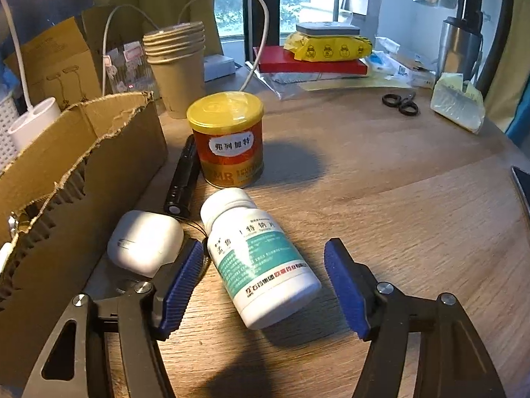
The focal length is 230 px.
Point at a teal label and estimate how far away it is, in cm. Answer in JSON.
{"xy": [258, 258], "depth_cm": 9.7}
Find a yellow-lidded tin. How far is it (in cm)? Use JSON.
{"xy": [227, 139], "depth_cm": 15.3}
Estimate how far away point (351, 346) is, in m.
0.099
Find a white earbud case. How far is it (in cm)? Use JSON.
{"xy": [145, 241], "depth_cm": 12.8}
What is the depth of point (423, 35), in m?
1.519
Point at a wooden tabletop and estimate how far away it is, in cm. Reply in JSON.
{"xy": [399, 205], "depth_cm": 16.8}
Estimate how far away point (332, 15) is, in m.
1.732
